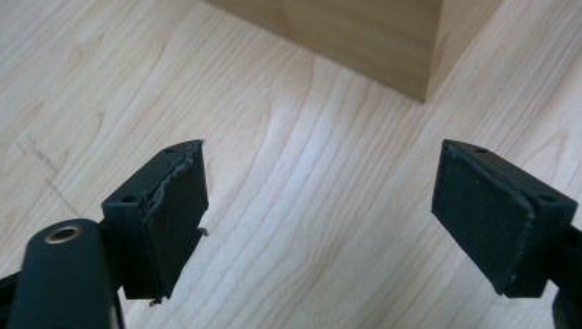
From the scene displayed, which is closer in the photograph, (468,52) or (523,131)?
(523,131)

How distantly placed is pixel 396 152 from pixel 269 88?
80mm

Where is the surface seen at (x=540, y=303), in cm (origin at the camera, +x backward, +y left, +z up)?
(-11.2, -9.0, -5.0)

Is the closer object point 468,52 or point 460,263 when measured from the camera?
point 460,263

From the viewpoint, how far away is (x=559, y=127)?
5.24 inches

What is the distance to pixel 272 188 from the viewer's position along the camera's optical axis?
0.520 ft

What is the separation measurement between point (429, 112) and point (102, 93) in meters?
0.210

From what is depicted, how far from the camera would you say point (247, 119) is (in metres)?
0.179

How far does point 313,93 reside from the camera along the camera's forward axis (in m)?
0.174

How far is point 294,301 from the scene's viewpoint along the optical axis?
135 mm

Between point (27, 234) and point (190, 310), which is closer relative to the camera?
point (190, 310)

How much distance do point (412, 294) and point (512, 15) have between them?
0.148m

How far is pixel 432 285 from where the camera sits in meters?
0.124

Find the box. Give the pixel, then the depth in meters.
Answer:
(369, 35), 0.139 meters

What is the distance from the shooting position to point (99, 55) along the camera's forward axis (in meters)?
0.240

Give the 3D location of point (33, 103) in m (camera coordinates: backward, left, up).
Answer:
(-0.239, 0.191, 0.045)

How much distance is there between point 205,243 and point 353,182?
78 mm

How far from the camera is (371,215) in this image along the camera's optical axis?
14.1 centimetres
